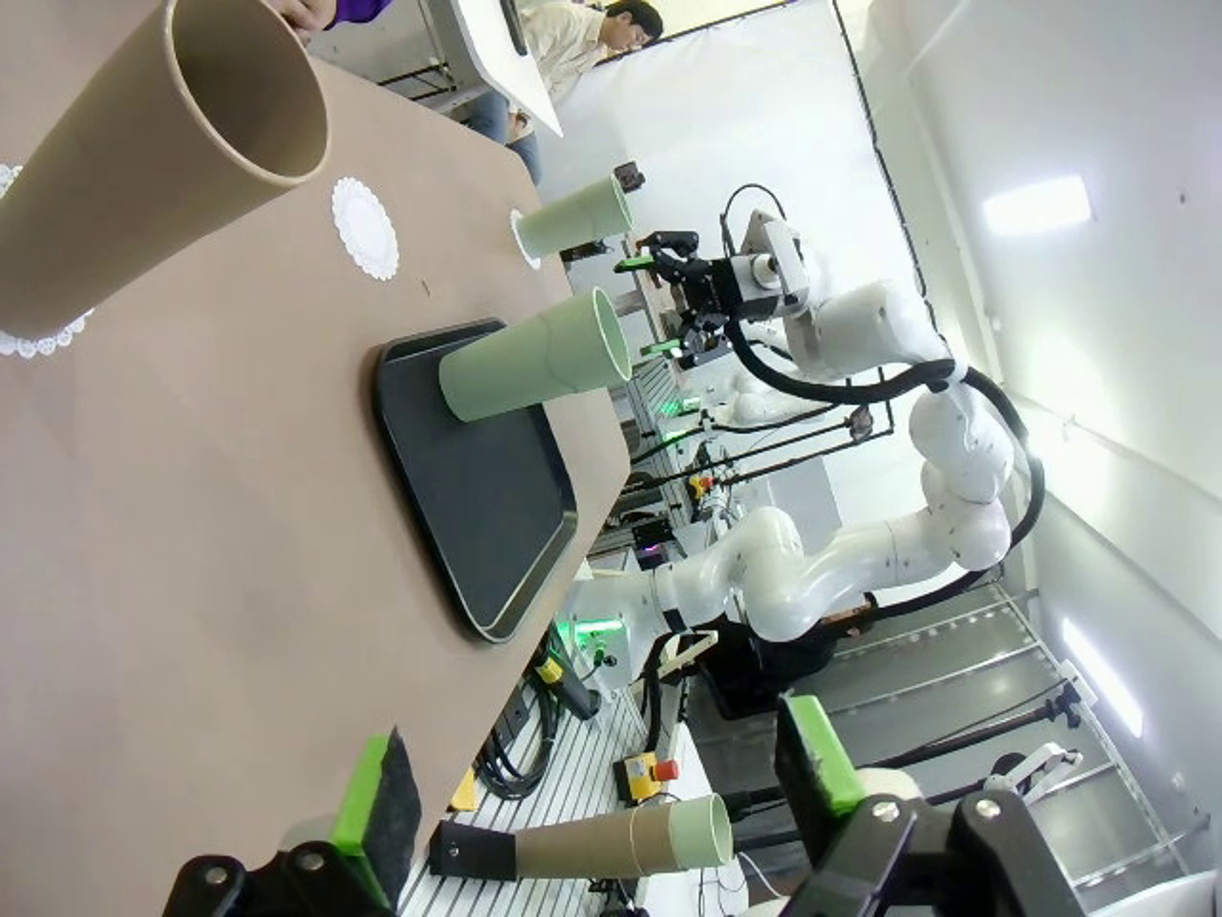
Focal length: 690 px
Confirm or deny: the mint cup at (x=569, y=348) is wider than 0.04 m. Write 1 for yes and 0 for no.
1
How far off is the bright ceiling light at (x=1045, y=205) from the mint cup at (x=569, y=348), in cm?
~307.0 cm
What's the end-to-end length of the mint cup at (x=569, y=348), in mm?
~165 mm
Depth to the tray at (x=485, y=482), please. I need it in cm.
~63.9 cm
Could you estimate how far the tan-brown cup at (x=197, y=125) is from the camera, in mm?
~150 mm
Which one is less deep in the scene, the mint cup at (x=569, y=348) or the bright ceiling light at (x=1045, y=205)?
the mint cup
